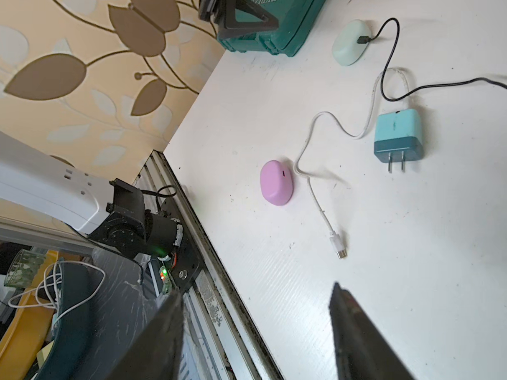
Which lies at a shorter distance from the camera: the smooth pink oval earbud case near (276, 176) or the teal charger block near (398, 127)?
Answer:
The teal charger block.
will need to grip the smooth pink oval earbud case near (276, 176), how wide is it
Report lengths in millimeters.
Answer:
43 mm.
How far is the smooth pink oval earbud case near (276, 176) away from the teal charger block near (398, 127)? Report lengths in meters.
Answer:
0.156 m.
